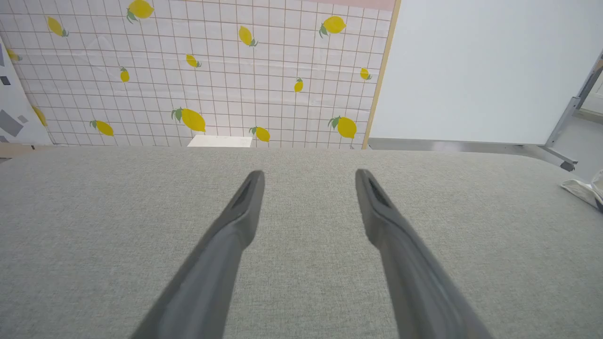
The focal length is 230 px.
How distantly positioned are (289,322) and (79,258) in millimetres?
194

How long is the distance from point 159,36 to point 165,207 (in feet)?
2.226

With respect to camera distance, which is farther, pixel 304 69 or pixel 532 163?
pixel 304 69

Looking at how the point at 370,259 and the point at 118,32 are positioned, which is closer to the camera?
the point at 370,259

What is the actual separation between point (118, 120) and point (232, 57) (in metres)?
0.484

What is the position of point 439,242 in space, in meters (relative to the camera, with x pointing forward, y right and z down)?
(0.240, 0.146, 0.085)

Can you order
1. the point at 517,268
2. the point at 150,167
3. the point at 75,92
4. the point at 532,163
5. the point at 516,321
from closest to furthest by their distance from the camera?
the point at 516,321 < the point at 517,268 < the point at 150,167 < the point at 532,163 < the point at 75,92

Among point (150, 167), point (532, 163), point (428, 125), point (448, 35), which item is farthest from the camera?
point (428, 125)

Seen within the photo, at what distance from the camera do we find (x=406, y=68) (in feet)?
3.167

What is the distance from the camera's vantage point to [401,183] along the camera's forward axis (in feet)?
1.074

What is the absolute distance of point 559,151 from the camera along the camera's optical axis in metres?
1.145

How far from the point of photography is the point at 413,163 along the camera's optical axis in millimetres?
385

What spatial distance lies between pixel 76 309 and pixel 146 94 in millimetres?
795

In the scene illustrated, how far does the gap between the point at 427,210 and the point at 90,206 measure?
0.389 m

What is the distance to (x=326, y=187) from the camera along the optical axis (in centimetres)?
30.5

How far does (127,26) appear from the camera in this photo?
0.677m

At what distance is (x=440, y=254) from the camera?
226 millimetres

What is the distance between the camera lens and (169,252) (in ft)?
0.690

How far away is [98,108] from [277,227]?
92.0 centimetres

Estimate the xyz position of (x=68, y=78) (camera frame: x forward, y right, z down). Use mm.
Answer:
(737, -768, -275)

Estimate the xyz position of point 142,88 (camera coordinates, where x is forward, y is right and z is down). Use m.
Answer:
(0.775, -0.530, -0.247)

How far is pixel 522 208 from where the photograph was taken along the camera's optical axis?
0.991 feet

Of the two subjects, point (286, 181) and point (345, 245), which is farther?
point (286, 181)
